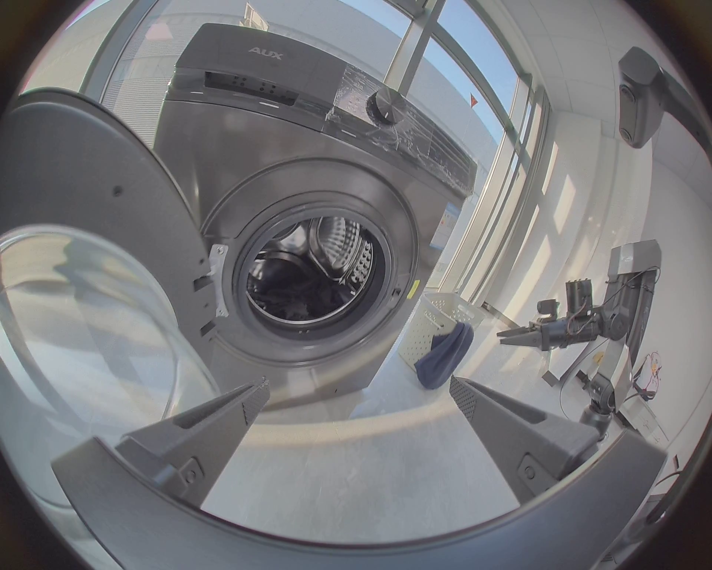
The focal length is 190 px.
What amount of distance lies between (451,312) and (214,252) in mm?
1170

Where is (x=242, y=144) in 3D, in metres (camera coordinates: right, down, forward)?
(-0.142, -0.175, 0.185)

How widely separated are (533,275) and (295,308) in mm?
2593

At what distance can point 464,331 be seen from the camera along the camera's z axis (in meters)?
0.708

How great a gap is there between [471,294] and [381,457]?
6.782 feet

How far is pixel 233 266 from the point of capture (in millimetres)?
270

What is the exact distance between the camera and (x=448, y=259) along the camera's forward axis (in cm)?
201.6

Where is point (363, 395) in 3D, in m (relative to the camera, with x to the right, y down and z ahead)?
(0.030, 0.436, 0.695)

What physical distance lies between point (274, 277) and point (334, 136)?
489 mm

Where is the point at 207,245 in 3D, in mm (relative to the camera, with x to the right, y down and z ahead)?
(-216, -57, 233)

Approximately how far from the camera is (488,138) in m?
1.346

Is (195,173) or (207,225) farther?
(207,225)

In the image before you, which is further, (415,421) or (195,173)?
(415,421)

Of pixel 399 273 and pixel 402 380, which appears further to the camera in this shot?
pixel 402 380

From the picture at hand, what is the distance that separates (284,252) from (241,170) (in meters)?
0.383

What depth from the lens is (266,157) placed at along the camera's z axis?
0.208 m

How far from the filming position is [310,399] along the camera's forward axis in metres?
0.568

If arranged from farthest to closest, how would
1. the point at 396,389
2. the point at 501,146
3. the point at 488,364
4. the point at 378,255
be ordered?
the point at 501,146 > the point at 488,364 > the point at 396,389 > the point at 378,255

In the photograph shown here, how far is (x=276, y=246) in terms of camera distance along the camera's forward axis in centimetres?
55.7

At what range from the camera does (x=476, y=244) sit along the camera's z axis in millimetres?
1824

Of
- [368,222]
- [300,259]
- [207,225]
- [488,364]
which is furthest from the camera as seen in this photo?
[488,364]

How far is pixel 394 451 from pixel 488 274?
2100 millimetres

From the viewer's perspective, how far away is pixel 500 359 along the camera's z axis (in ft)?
4.090
